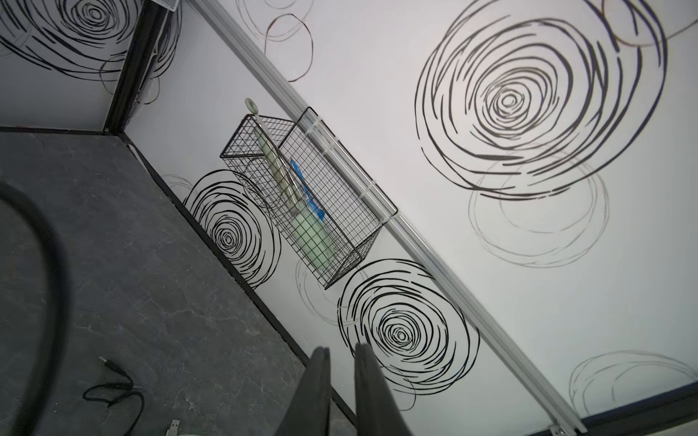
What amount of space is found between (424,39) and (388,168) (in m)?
0.21

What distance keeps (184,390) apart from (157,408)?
4.2cm

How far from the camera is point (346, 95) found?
0.49 meters

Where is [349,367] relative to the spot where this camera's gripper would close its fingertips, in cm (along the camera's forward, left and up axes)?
(53.9, -2.3, -31.6)

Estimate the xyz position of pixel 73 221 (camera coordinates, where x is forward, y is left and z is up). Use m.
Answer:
(0.469, 0.515, -0.008)

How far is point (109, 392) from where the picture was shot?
1.204 feet

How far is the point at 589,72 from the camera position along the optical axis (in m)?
0.36

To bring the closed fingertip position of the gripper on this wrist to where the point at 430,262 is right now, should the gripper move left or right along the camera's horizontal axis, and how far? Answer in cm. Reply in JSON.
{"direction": "right", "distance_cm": 17.5}

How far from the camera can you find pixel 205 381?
45.8 cm

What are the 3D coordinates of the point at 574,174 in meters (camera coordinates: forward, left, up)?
(0.390, -0.374, 0.063)

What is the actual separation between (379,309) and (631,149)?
50.1 centimetres

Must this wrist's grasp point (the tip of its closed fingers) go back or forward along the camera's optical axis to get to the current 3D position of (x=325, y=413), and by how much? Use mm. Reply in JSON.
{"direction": "back", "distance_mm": 29}

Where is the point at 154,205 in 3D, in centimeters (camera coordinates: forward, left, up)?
(60.6, 46.3, 2.8)

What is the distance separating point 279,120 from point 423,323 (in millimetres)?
539

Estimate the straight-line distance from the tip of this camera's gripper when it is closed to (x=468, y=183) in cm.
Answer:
43.7

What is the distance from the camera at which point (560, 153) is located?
39.0 cm

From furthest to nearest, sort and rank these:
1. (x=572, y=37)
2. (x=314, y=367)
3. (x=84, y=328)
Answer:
(x=84, y=328)
(x=572, y=37)
(x=314, y=367)

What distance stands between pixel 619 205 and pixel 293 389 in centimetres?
69.6

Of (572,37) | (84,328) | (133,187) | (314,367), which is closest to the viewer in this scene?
(314,367)

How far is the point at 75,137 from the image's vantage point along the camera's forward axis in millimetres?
571

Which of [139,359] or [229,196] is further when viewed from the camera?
[229,196]

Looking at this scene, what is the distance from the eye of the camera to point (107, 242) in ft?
1.59

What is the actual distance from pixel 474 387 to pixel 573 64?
591 mm

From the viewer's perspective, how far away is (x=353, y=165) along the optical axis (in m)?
0.48

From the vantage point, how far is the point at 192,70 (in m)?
0.61

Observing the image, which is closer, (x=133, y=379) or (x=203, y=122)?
(x=133, y=379)

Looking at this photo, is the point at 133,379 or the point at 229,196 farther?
the point at 229,196
